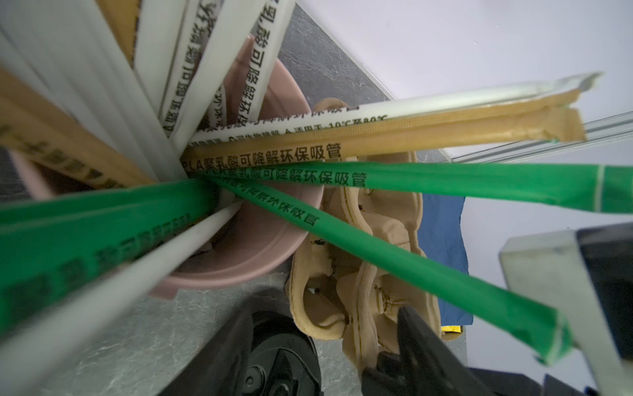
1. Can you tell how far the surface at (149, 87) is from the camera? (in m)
0.084 m
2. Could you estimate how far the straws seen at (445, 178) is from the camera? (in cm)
8.5 cm
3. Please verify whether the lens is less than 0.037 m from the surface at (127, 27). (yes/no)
No
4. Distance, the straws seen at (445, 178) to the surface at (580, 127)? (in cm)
4.5 cm
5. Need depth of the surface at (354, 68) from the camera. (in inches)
13.6 in
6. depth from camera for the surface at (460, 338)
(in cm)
47.7 cm
